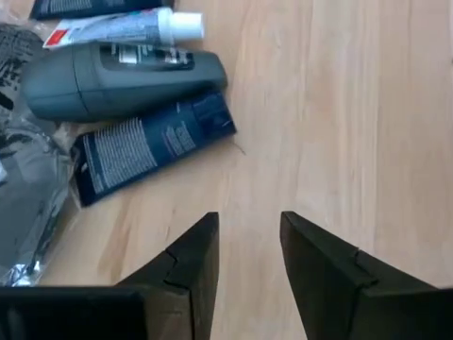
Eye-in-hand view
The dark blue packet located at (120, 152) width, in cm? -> The physical width of the dark blue packet located at (120, 152) comes out to 3 cm.
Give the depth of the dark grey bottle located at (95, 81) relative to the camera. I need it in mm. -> The dark grey bottle located at (95, 81) has a depth from the camera of 156 mm.
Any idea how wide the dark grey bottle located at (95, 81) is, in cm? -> From the image, the width of the dark grey bottle located at (95, 81) is estimated at 4 cm.
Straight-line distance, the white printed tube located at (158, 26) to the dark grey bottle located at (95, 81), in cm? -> The dark grey bottle located at (95, 81) lies at a distance from the white printed tube located at (158, 26) of about 6 cm.
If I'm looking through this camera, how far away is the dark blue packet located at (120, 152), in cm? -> The z-distance from the camera to the dark blue packet located at (120, 152) is 18 cm.
